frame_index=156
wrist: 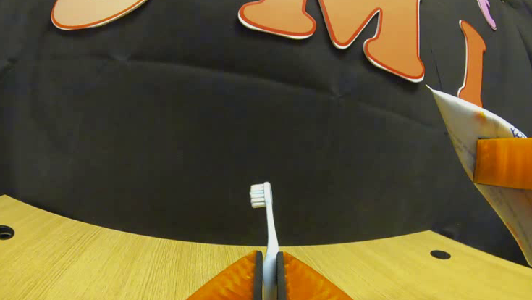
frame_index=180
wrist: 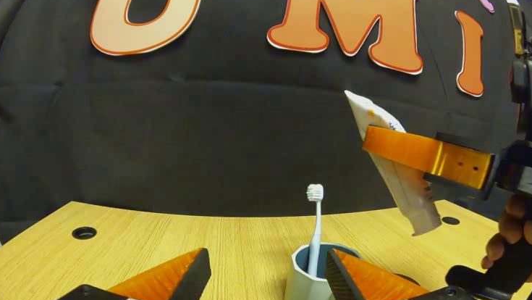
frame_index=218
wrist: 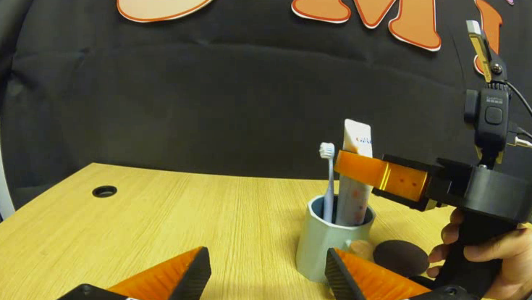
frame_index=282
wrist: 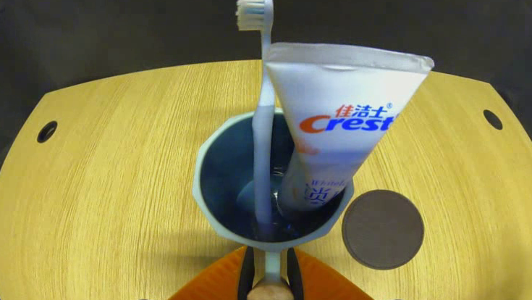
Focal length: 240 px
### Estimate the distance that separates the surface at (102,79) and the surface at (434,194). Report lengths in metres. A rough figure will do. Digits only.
0.55

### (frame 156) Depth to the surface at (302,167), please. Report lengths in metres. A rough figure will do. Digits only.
0.39

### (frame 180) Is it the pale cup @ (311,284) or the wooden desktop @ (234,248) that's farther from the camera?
wooden desktop

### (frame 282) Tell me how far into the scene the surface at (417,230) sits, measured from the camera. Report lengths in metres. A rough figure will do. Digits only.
0.19

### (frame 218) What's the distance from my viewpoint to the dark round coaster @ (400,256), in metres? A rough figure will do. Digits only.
0.28

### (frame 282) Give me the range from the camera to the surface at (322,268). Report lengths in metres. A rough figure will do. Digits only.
0.10

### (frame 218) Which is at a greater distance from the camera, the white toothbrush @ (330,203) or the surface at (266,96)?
surface at (266,96)

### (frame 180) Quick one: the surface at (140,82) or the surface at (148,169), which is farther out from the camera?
surface at (148,169)

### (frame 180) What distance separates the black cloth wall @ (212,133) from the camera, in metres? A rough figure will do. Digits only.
0.46

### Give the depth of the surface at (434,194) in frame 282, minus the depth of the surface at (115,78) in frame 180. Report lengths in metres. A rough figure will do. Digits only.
-0.18

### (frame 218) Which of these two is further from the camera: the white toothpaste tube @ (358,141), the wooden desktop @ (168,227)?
wooden desktop

